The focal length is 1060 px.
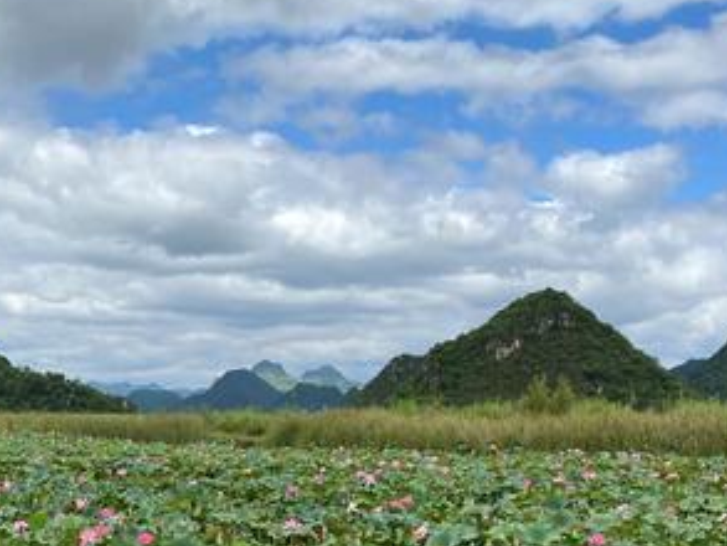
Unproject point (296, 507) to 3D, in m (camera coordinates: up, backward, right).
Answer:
(-1.45, -6.49, -0.41)

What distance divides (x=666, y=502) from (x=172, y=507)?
11.0 ft

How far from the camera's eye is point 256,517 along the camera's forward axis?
596 cm

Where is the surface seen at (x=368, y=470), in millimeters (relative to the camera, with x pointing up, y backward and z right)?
(-1858, -9961, 41)

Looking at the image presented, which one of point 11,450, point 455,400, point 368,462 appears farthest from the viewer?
point 455,400

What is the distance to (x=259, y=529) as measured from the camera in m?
5.52

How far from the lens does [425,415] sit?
75.2 feet

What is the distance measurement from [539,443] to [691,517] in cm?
1151

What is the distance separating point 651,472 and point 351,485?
3553mm

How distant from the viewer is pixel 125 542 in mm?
3778

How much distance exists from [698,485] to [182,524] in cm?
511

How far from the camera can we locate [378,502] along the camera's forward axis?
676 cm

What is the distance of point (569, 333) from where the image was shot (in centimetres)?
6087

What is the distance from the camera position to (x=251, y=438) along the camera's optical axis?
24174mm

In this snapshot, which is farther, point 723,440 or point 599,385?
point 599,385

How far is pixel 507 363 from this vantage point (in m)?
58.7

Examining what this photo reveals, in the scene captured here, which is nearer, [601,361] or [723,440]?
[723,440]

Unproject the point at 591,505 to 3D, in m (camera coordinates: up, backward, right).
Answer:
(-1.55, -7.24, 1.49)

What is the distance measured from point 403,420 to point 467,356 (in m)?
39.4

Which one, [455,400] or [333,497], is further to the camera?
[455,400]

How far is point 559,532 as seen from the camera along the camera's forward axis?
5.19m

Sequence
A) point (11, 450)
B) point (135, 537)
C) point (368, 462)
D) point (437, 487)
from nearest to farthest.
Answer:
point (135, 537) < point (437, 487) < point (368, 462) < point (11, 450)

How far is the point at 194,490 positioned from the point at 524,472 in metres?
3.49
